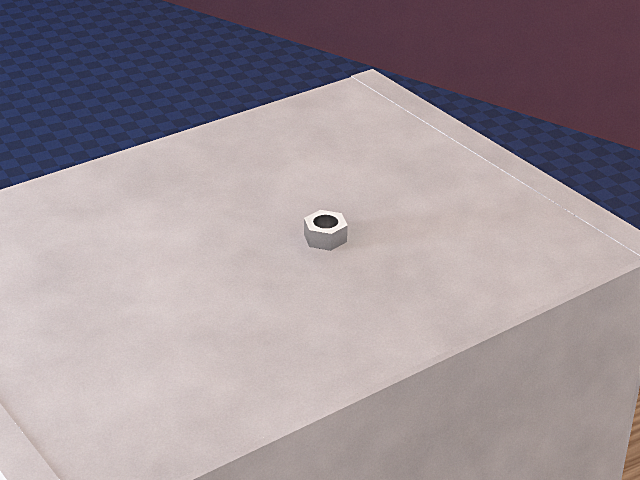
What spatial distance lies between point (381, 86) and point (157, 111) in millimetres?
2690

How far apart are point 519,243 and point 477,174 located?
0.067m

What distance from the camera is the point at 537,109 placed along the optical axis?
3.405 meters

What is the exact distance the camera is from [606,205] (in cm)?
306.5

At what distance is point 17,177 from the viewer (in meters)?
3.133

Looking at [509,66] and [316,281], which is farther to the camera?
[509,66]

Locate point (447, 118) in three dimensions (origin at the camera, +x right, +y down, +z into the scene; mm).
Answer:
(73, -70, 748)

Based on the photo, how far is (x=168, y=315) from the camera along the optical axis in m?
0.590

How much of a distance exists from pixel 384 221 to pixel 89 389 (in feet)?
0.608

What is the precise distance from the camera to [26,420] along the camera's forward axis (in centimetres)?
53.1

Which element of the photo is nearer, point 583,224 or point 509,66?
point 583,224

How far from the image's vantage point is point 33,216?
65.7 cm

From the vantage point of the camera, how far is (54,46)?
373.4cm

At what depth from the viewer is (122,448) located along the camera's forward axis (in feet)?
1.699

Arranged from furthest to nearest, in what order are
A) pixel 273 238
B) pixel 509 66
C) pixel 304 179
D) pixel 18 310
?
pixel 509 66 → pixel 304 179 → pixel 273 238 → pixel 18 310

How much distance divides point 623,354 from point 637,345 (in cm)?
1.0

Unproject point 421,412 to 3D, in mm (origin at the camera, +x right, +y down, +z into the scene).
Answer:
(45, 76, 575)
